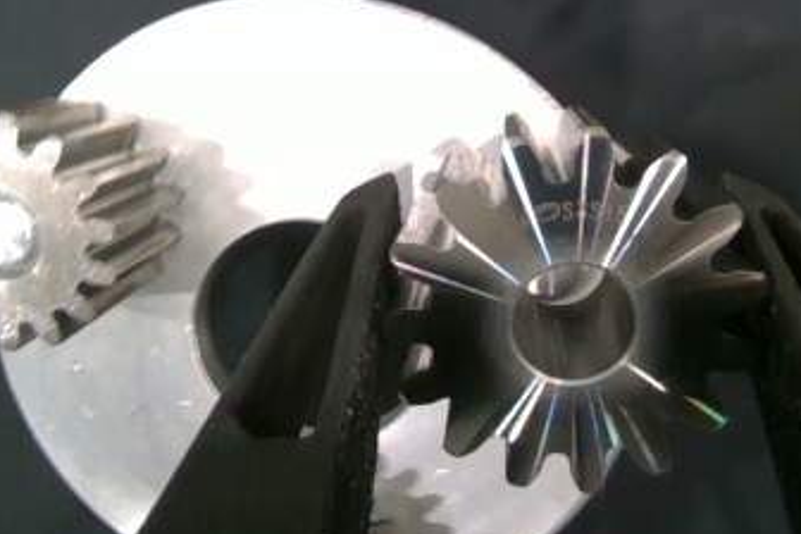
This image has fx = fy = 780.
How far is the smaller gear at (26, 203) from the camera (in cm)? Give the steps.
Actual size ≈ 3.9 cm
Edge pixels: (15, 110), (43, 339)
Apparent size = sqrt((43 - 15)^2 + (339 - 110)^2) = 231 px
Depth = focal length * actual size / apparent size = 780 * 3.9 / 231 = 13.2 cm
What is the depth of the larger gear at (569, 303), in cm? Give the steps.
Actual size ≈ 4.5 cm
Edge pixels: (508, 480), (622, 154)
Apparent size = sqrt((622 - 508)^2 + (480 - 154)^2) = 345 px
Depth = focal length * actual size / apparent size = 780 * 4.5 / 345 = 10.2 cm
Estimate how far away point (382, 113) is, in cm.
13.9
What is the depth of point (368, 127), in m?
0.140
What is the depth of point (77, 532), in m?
0.187
